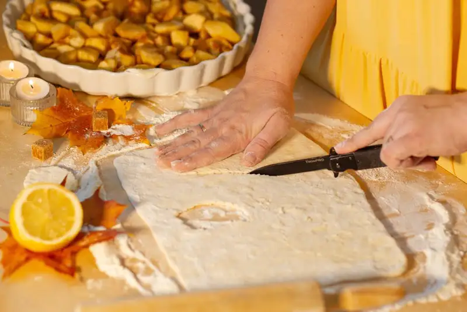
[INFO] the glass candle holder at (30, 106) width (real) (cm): 5.3
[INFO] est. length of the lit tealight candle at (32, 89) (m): 0.037
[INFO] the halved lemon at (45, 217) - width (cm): 6.2
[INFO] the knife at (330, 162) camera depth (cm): 90.9
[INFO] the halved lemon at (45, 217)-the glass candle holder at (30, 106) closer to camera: halved lemon
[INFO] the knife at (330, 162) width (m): 0.028
